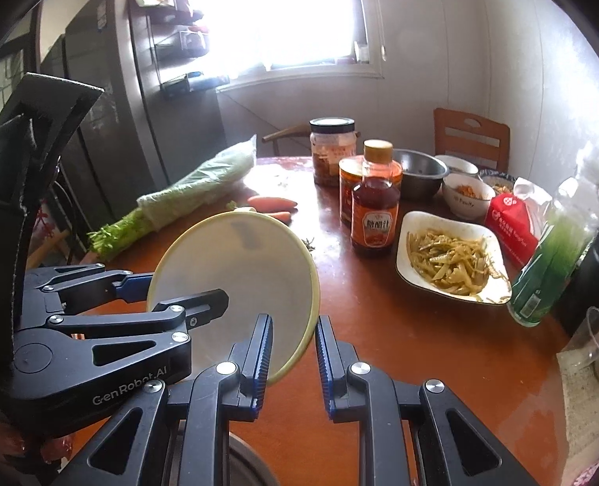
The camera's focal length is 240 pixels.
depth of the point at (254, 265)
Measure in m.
0.166 m
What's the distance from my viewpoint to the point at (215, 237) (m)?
0.163 m
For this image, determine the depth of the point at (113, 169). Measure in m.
0.864 m
